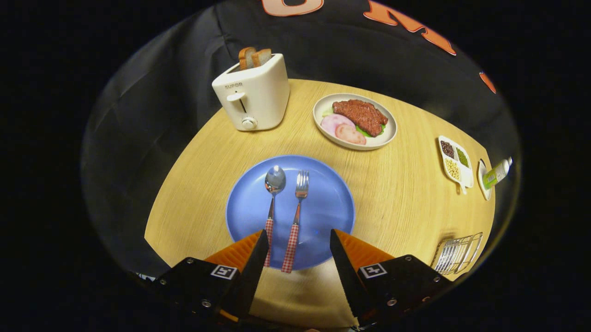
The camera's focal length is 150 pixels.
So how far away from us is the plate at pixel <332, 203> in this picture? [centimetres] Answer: 23.8 centimetres
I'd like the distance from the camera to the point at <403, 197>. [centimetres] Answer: 23.8 centimetres
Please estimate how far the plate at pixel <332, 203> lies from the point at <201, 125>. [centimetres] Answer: 79.8 centimetres
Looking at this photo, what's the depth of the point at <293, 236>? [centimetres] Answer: 20.2 centimetres
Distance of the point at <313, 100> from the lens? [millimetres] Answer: 394 millimetres
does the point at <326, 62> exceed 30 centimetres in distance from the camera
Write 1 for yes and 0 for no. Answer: 1
